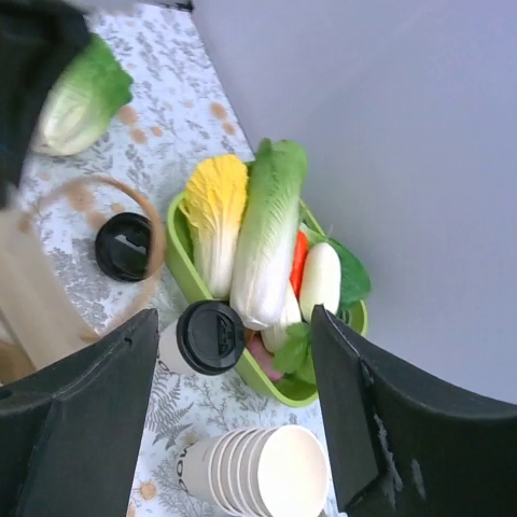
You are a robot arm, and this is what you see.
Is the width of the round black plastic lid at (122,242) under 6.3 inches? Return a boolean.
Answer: true
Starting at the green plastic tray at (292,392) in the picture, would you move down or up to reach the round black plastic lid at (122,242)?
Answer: up
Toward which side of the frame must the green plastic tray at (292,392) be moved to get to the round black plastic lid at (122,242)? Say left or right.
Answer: left
